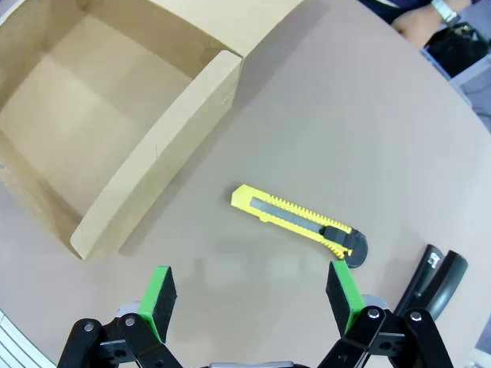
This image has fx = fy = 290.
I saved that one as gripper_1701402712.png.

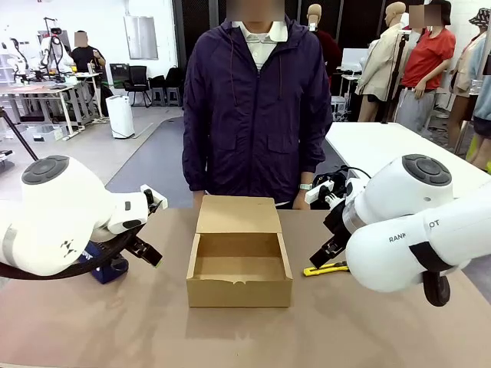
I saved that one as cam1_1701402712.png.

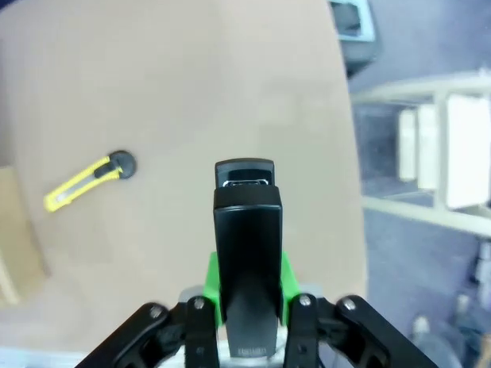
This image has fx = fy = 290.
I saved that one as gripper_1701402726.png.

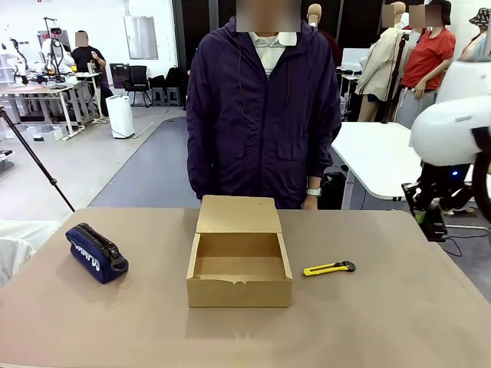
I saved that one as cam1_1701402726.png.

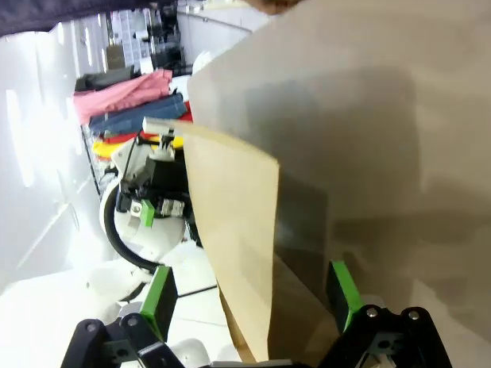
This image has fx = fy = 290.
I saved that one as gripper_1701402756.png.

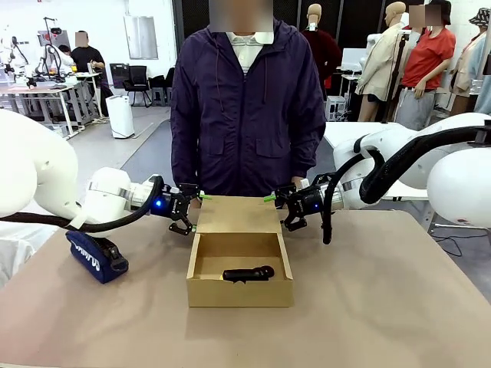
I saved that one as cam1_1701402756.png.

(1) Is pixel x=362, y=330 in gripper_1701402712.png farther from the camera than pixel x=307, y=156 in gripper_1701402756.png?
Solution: nope
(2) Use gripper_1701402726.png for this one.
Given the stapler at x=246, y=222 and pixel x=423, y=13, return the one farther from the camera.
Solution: pixel x=423, y=13
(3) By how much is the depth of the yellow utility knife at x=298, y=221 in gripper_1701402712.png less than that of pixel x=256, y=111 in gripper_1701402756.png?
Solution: 0.052 meters
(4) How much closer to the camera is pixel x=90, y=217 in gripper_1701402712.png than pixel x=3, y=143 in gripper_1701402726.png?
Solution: 0.150 meters
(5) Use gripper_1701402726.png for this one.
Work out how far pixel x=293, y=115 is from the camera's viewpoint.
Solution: 0.348 meters
